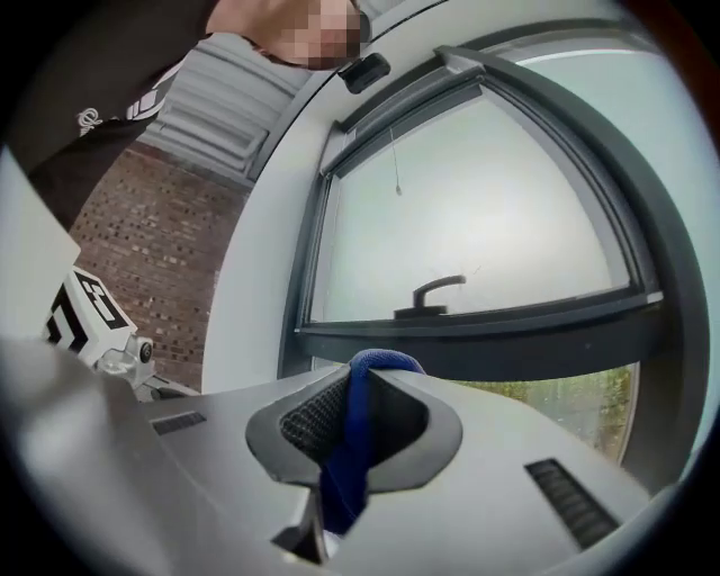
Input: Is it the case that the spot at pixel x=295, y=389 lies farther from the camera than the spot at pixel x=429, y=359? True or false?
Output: False.
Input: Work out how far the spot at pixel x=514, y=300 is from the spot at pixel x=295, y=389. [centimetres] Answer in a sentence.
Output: That's roughly 35.0cm.
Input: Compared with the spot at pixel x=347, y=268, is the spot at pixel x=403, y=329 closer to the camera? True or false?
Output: True.
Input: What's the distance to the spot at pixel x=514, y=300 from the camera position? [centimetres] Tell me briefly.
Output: Around 24.3cm.
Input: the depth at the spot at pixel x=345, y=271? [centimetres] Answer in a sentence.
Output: It's roughly 57.0cm from the lens.
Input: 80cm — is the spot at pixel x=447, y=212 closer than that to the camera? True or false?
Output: True.
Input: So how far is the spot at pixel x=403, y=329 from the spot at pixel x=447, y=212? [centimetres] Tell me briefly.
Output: About 29.6cm, straight-line.
